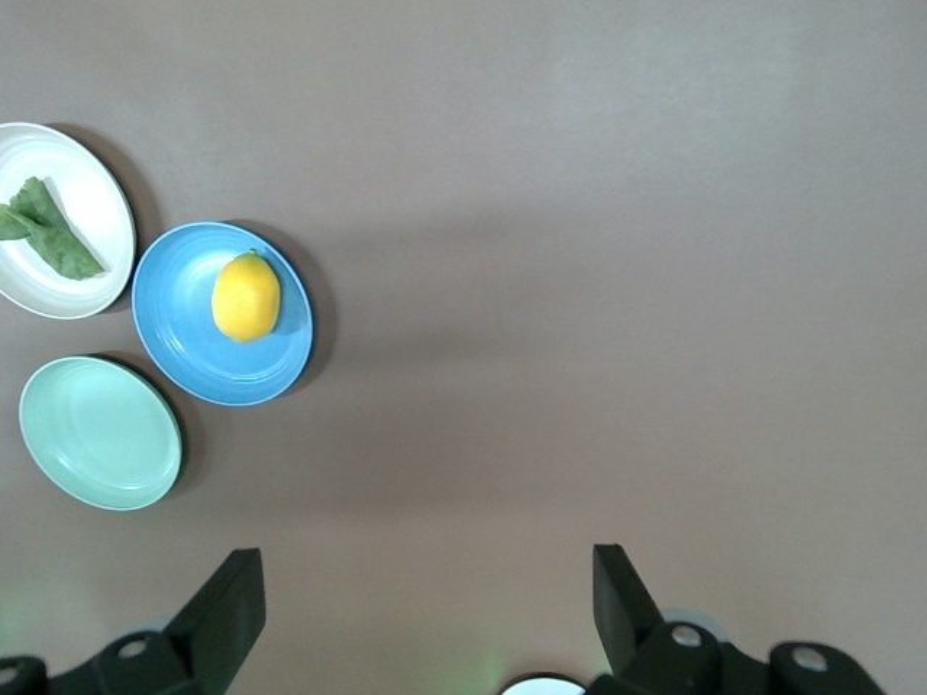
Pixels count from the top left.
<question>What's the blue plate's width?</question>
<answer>Around 20.4 centimetres across.</answer>
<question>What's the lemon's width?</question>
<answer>Around 6.1 centimetres across.</answer>
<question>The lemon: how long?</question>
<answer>Approximately 8.7 centimetres.</answer>
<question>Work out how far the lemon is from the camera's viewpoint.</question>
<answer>Estimated at 53.6 centimetres.</answer>
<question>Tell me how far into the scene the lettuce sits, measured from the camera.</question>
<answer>58.2 centimetres, roughly.</answer>
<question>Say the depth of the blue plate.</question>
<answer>Around 61.9 centimetres.</answer>
